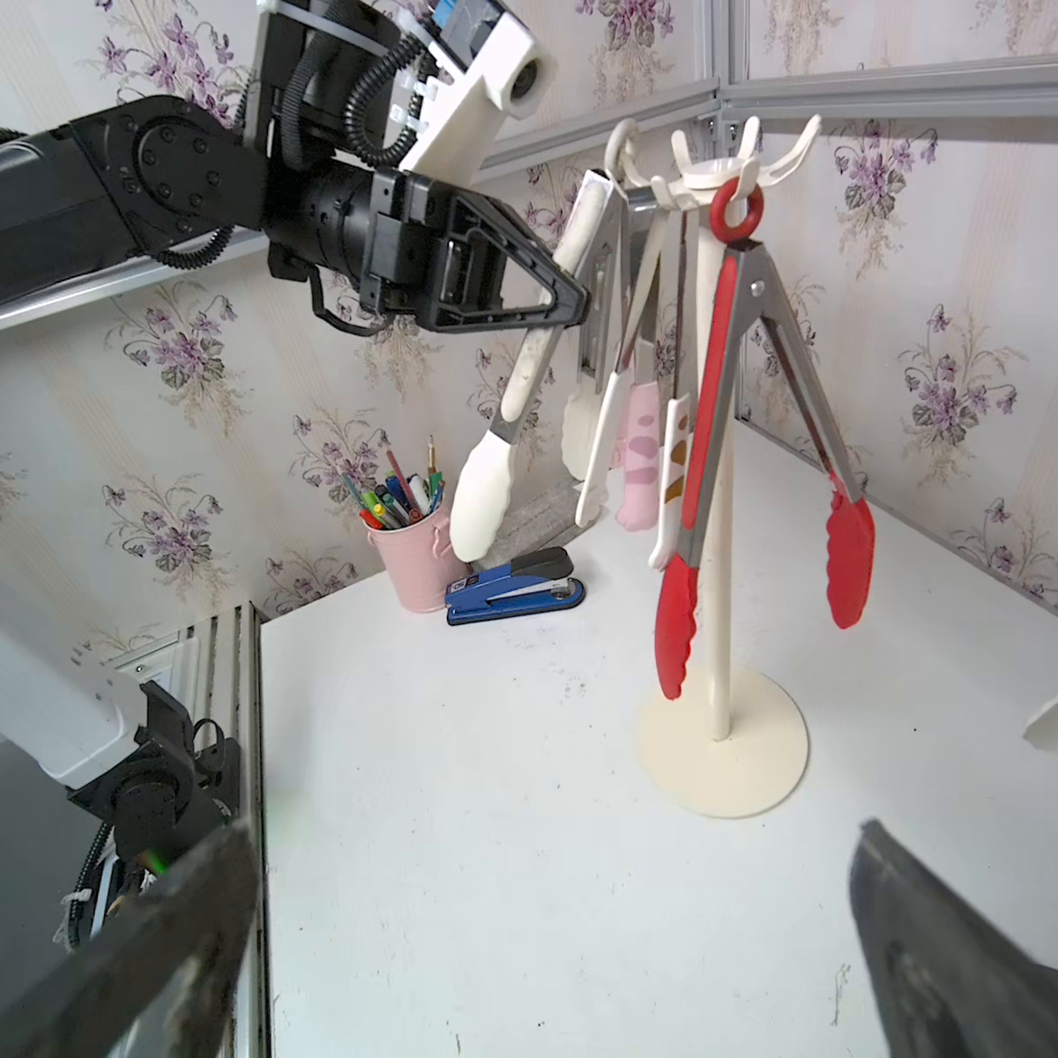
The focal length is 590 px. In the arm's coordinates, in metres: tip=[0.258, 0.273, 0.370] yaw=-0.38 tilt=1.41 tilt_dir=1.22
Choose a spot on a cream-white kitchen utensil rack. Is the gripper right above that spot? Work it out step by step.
Cream-white kitchen utensil rack: at (721, 752)
Where the gripper would land: below the picture
Gap right in the picture ≈ 0.087 m
Gap up in the picture ≈ 0.252 m
Picture right, in the arm's axes = (cos(yaw), sin(yaw)) = (cos(-0.38), sin(-0.38)) = (0.929, -0.371)
Picture up, in the arm's axes = (-sin(yaw), cos(yaw)) = (0.371, 0.929)
Move = gap right · picture right + gap up · picture up = 0.087 · (0.929, -0.371) + 0.252 · (0.371, 0.929) = (0.174, 0.202) m
Goal = tip + move = (0.258, 0.273) + (0.174, 0.202) = (0.432, 0.475) m
Length of the move = √(0.174² + 0.202²) = 0.267 m
Lined up (within 0.02 m)? 0.267 ≥ 0.02, so no
